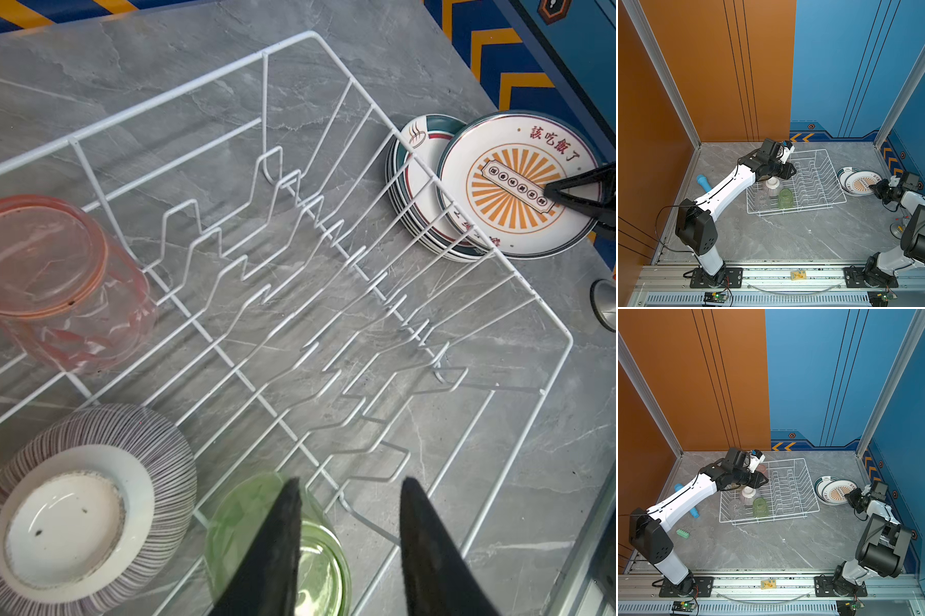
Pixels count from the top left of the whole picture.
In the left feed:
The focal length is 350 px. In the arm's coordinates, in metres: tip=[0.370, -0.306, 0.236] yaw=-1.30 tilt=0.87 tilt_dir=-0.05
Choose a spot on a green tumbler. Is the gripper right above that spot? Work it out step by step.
Green tumbler: pixel (245, 512)
Where the gripper would land: (255, 457)
Offset right in the image ≈ -0.012 m
Offset up in the image ≈ -0.025 m
Image right, in the arm's axes = (cos(yaw), sin(yaw)) = (cos(-1.30), sin(-1.30)) = (0.267, -0.964)
Image up, in the arm's axes = (-sin(yaw), cos(yaw)) = (0.964, 0.267)
Move = offset right × image right + offset up × image up = -0.012 × (0.267, -0.964) + (-0.025) × (0.964, 0.267) = (-0.027, 0.005) m
Target = tip + move = (0.370, -0.306) + (-0.027, 0.005) = (0.343, -0.301) m
Length of the move = √((-0.027)² + 0.005²) = 0.027 m
Lined up (within 0.02 m)? 0.027 ≥ 0.02, so no
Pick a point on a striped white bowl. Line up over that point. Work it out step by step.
Striped white bowl: pixel (85, 512)
Where the gripper would land: (255, 457)
Offset right in the image ≈ -0.092 m
Offset up in the image ≈ -0.019 m
Image right, in the arm's axes = (cos(yaw), sin(yaw)) = (cos(-1.30), sin(-1.30)) = (0.267, -0.964)
Image up, in the arm's axes = (-sin(yaw), cos(yaw)) = (0.964, 0.267)
Move = offset right × image right + offset up × image up = -0.092 × (0.267, -0.964) + (-0.019) × (0.964, 0.267) = (-0.043, 0.084) m
Target = tip + move = (0.370, -0.306) + (-0.043, 0.084) = (0.327, -0.222) m
Length of the move = √((-0.043)² + 0.084²) = 0.094 m
Lined up to begin with (within 0.02 m)? 0.094 ≥ 0.02, so no
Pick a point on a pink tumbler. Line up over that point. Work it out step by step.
Pink tumbler: pixel (48, 278)
Where the gripper would land: (255, 457)
Offset right in the image ≈ -0.122 m
Offset up in the image ≈ 0.086 m
Image right, in the arm's axes = (cos(yaw), sin(yaw)) = (cos(-1.30), sin(-1.30)) = (0.267, -0.964)
Image up, in the arm's axes = (-sin(yaw), cos(yaw)) = (0.964, 0.267)
Move = offset right × image right + offset up × image up = -0.122 × (0.267, -0.964) + 0.086 × (0.964, 0.267) = (0.050, 0.141) m
Target = tip + move = (0.370, -0.306) + (0.050, 0.141) = (0.420, -0.165) m
Length of the move = √(0.050² + 0.141²) = 0.150 m
Lined up to begin with (within 0.02 m)? 0.150 ≥ 0.02, so no
